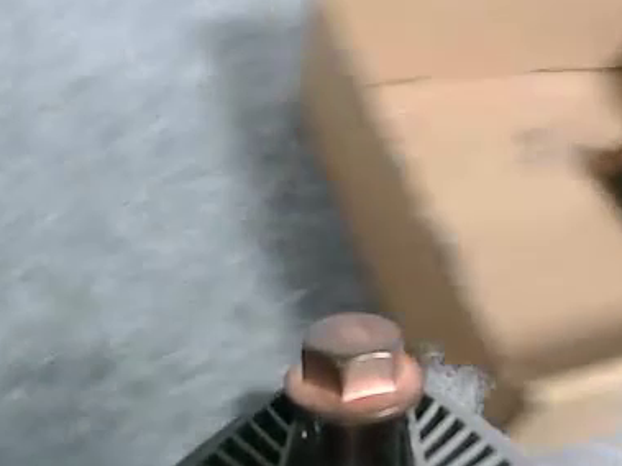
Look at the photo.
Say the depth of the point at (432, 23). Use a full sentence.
From the lens, the point at (432, 23) is about 10.2 in away.

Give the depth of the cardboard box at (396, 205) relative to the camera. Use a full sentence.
The picture puts the cardboard box at (396, 205) at a depth of 7.8 in.

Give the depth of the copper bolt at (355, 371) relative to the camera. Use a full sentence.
From the viewpoint of this photo, the copper bolt at (355, 371) is 4.3 in away.

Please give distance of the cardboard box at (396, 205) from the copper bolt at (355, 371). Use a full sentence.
From the cardboard box at (396, 205) to the copper bolt at (355, 371) it is 3.8 in.

